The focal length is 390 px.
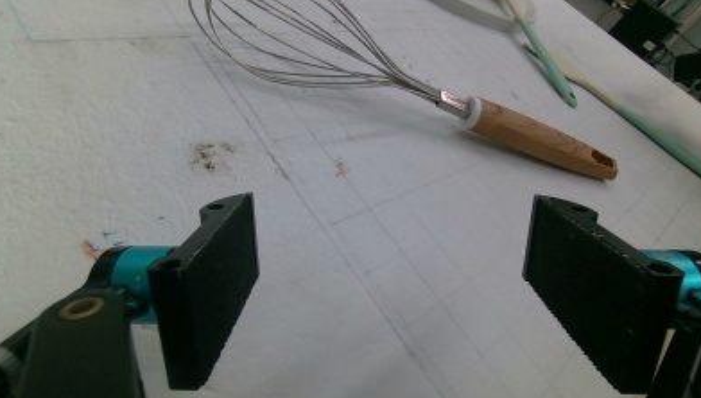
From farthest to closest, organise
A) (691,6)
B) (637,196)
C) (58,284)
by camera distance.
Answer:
1. (691,6)
2. (637,196)
3. (58,284)

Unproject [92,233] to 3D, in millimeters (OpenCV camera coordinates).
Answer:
(-79, 11, 120)

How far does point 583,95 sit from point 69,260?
40.4cm

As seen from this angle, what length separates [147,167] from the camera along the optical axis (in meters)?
0.14

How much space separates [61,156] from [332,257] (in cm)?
9.9

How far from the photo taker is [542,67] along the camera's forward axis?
36.4 centimetres

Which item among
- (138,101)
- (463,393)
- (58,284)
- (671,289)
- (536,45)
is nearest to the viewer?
(671,289)

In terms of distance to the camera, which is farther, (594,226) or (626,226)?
(626,226)

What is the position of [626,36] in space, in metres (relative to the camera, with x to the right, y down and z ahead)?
(1.682, -0.989, 2.336)

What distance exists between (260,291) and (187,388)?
0.201 ft

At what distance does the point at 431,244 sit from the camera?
0.17 m

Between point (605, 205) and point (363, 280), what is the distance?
0.19m

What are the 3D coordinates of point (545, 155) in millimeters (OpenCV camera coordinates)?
(123, -28, 243)

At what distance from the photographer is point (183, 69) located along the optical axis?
181 millimetres

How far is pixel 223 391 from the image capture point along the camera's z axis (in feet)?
0.35

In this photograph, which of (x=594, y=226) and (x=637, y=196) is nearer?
(x=594, y=226)

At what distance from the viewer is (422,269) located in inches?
6.29

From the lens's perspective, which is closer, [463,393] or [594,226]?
[594,226]

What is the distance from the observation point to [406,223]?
0.567 feet

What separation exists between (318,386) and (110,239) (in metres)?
0.08

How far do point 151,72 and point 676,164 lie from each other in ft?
1.36

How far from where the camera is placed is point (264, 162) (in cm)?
16.4

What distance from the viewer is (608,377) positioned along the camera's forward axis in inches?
2.86
